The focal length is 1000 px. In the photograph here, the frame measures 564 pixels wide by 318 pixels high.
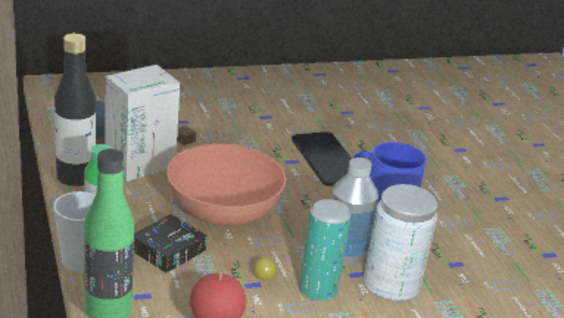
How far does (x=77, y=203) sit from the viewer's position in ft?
4.38

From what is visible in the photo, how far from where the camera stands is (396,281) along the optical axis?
1330 mm

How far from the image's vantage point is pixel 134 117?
1485mm

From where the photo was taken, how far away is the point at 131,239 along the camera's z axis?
120.5cm

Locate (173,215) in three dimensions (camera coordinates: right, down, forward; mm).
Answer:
(-156, 81, 1422)

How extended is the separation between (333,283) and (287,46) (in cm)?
72.7

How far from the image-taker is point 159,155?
1.55 metres

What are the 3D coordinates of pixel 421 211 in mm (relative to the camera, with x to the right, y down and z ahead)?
(178, 67, 1286)

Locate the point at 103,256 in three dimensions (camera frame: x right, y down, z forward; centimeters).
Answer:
(-21.5, 11.8, 119.3)

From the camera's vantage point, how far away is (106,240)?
1181 millimetres

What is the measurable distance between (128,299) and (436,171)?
62.8 cm

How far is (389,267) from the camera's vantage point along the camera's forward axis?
4.335 feet

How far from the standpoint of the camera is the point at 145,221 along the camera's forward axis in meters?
1.45

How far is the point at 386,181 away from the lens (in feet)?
4.75
